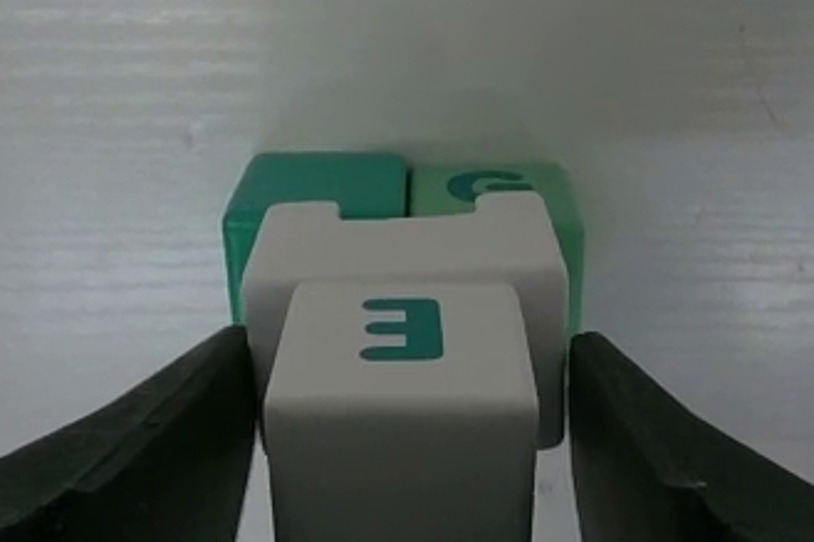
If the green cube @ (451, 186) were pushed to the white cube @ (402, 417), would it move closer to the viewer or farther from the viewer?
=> closer
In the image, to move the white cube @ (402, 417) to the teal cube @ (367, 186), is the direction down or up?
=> up
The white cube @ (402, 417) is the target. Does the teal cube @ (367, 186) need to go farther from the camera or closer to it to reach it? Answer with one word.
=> closer
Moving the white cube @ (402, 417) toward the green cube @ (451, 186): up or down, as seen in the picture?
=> up
